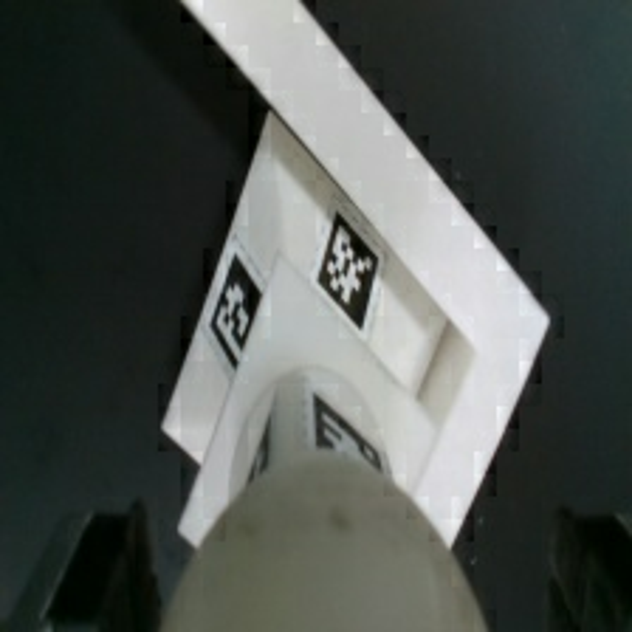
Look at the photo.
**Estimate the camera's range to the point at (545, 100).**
7.1 inches

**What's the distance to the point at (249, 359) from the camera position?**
4.9 inches

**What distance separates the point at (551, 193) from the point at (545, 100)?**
0.9 inches

